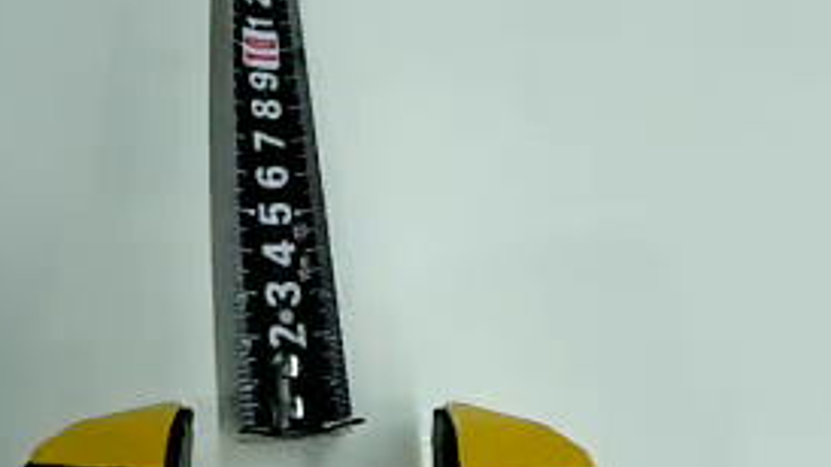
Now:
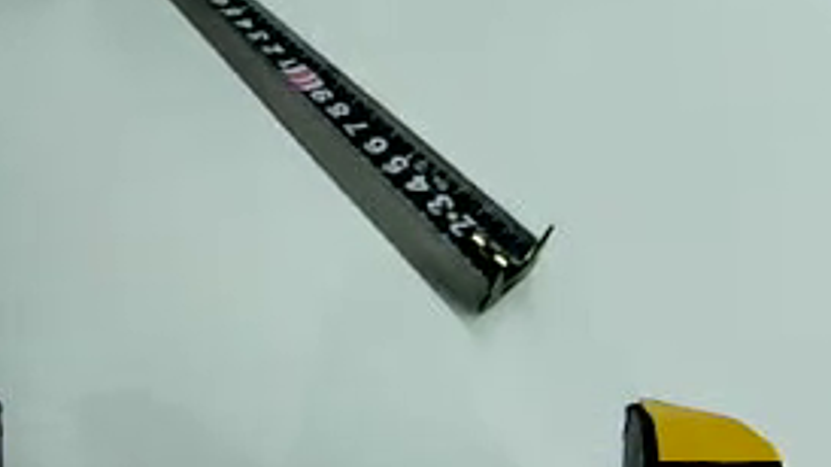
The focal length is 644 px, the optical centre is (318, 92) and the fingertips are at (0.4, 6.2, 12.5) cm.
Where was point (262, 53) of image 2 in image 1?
out of view
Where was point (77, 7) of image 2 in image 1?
out of view
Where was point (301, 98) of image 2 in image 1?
[235, 72]
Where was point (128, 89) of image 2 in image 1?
out of view
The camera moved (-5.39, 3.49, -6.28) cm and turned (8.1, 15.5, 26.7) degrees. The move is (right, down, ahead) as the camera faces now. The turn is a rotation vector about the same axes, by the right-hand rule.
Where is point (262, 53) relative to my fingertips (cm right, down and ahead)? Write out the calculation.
Match in image 1: out of view, so can't triangulate
Depth by eye ≈ 23.7 cm
Right of the camera = (x - centre x) * depth / focal length = (262 - 318) * 23.7 / 644 = -2.1 cm
Down from the camera = (y - centre y) * depth / focal length = (53 - 92) * 23.7 / 644 = -1.4 cm
From the fingertips = (right, down, depth) - fingertips = (-2.1, -1.4, 23.7) - (0.4, 6.2, 12.5) = (-2.5, -7.6, 11.2) cm
Between the fingers? no
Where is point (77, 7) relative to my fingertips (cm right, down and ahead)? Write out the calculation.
Match in image 1: out of view, so can't triangulate
Depth by eye ≈ 27.4 cm
Right of the camera ≈ -10.8 cm
Down from the camera ≈ -3.9 cm
From the fingertips = (right, down, depth) - fingertips = (-10.8, -3.9, 27.4) - (0.4, 6.2, 12.5) = (-11.2, -10.1, 14.9) cm
Between the fingers? no
